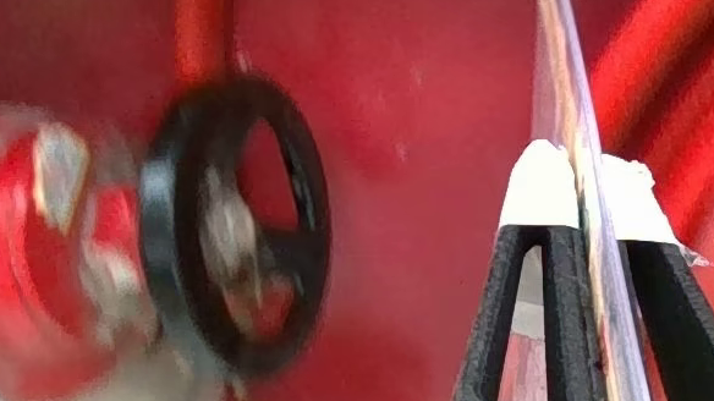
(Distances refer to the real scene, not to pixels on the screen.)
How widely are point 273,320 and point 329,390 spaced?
13.3 centimetres

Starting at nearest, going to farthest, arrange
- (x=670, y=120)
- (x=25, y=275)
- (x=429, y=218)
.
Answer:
(x=670, y=120) < (x=25, y=275) < (x=429, y=218)

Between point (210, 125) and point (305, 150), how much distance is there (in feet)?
0.213

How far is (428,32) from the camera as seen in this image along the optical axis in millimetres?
336

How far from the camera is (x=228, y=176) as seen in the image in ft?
0.975

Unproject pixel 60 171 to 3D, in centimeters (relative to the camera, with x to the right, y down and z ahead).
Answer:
(-10.4, -1.0, 31.1)

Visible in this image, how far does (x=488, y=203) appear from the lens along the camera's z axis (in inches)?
14.37

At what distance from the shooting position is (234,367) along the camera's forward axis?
0.287m

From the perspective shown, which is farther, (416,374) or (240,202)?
(416,374)

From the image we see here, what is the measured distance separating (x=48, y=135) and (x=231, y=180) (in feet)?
0.228

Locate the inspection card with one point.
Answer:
(566, 60)

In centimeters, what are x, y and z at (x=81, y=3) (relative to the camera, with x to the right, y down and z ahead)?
(-11.9, -8.8, 38.2)

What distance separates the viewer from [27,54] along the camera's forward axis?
40.6cm

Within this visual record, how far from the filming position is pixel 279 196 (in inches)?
14.49

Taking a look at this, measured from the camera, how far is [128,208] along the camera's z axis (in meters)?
0.315

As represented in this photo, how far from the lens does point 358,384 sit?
449 millimetres

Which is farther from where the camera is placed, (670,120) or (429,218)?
(429,218)

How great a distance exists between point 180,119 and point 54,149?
6.3 cm
